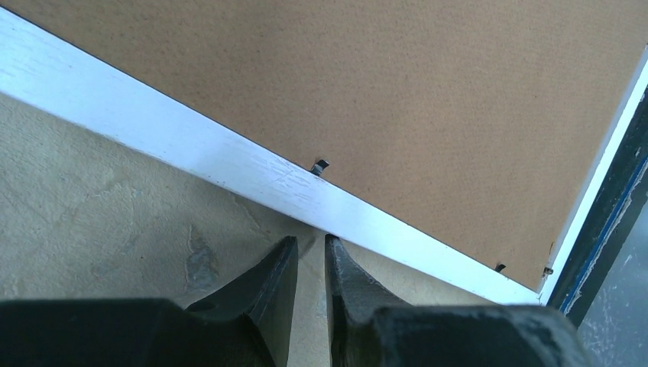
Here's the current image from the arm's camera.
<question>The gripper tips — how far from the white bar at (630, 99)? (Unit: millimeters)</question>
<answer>Straight-line range from the fingertips to the white bar at (630, 99): 278 millimeters.</answer>
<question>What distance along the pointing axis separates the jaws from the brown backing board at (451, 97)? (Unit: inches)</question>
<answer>Along the gripper's pointing direction, the brown backing board at (451, 97) lies ahead of the fingertips by 2.5 inches.</answer>
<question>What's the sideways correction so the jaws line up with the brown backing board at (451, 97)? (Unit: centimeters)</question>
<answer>The off-center distance of the brown backing board at (451, 97) from the gripper centerline is 6.9 centimeters to the right.</answer>
